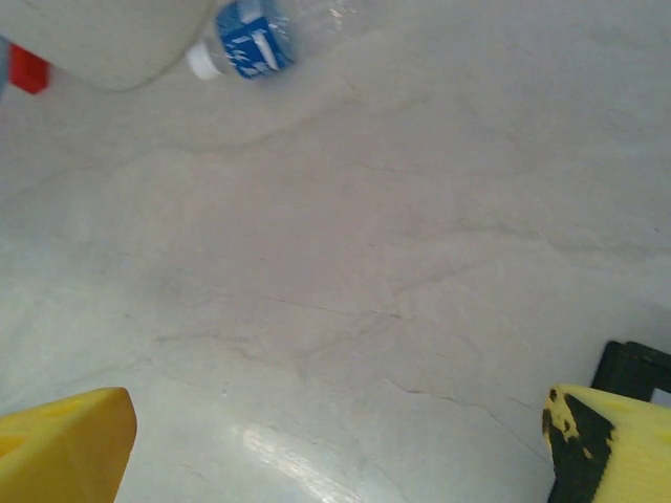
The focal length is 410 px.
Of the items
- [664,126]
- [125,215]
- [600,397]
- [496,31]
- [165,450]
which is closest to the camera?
[600,397]

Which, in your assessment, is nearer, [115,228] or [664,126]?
[664,126]

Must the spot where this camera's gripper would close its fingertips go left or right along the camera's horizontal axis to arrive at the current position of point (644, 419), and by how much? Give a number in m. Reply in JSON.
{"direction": "right", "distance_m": 0.053}

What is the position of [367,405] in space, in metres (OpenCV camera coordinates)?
(0.027, 0.111, 0.300)

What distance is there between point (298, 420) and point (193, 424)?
0.328ft

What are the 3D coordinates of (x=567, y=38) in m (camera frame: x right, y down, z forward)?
(0.173, -0.157, 0.298)

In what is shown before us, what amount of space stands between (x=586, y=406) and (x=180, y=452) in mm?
355

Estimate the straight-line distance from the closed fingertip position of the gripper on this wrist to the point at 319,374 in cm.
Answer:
23.3

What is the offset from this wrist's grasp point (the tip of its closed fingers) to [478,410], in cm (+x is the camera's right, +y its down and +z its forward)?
(9.7, 7.0, 18.0)

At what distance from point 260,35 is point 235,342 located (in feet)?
0.843

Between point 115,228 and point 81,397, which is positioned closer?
point 81,397

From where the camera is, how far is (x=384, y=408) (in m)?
0.295

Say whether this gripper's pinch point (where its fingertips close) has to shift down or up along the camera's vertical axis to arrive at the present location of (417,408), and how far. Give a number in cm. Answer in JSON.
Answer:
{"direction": "down", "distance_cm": 7.3}

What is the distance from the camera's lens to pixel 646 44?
278 millimetres

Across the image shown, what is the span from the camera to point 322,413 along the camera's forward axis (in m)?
0.311

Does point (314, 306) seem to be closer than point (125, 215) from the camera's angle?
Yes

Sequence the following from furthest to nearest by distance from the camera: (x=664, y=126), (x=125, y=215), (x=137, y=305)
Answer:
(x=125, y=215), (x=137, y=305), (x=664, y=126)

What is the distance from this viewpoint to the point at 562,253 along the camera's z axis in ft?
0.893

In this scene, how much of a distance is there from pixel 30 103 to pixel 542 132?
0.605m

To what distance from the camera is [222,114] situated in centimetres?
40.7

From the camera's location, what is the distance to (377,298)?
31.3cm

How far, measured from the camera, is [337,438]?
11.95 inches

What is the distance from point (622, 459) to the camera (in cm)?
6.9

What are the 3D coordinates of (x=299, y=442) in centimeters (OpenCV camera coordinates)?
(-2.4, 14.5, 31.3)

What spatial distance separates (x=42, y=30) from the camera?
1.196ft

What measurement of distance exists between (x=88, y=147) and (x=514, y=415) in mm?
506

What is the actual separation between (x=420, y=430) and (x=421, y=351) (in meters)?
0.053
